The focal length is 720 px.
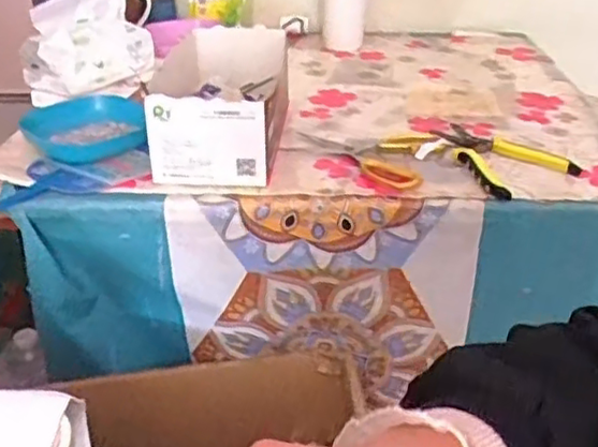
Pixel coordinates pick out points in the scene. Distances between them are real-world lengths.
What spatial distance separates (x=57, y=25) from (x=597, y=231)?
663 millimetres

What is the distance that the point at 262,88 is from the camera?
914mm

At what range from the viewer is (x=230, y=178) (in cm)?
73.4

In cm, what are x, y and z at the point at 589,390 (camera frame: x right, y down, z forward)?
(12.6, 7.3, 30.9)

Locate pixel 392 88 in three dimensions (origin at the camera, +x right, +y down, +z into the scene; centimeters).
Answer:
(12.6, -18.2, 96.2)

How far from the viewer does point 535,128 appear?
0.857 metres

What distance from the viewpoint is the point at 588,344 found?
1.157 ft

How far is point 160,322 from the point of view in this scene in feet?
2.722

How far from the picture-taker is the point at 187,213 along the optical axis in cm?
71.3

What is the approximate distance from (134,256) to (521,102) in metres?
0.526

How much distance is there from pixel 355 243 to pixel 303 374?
17.6 centimetres

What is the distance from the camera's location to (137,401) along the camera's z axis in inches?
32.36

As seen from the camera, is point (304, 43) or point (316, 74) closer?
point (316, 74)

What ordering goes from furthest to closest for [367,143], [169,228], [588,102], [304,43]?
[304,43], [588,102], [367,143], [169,228]

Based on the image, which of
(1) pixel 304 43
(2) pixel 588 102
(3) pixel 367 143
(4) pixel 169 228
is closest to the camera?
(4) pixel 169 228

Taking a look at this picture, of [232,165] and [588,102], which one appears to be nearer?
[232,165]

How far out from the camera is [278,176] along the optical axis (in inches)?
29.78

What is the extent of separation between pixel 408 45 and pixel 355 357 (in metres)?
0.530

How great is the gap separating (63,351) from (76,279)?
0.109 metres

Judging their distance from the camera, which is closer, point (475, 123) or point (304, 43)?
point (475, 123)

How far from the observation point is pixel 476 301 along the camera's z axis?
77.5cm

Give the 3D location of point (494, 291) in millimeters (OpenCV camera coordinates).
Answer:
(209, 72, 765)

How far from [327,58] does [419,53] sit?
0.140 meters
